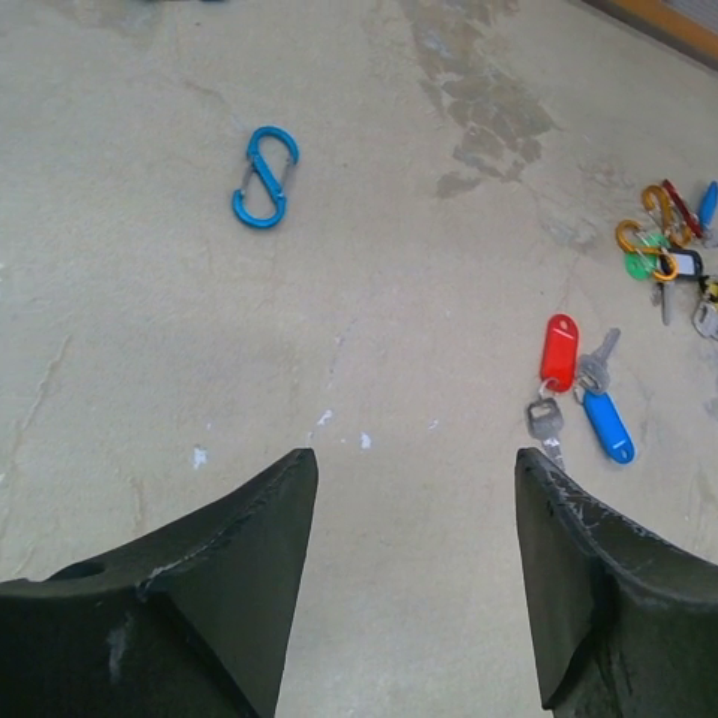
Measured from the gripper's fingertips, which is farther: the red tag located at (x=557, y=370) or the silver key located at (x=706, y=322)?
=> The silver key.
The silver key is the destination. Which way should the blue clip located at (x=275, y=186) be pushed: left or right?
=> Right.
So to get the blue clip to the silver key, are we moving it closer to the camera or farther from the camera?
=> Farther.
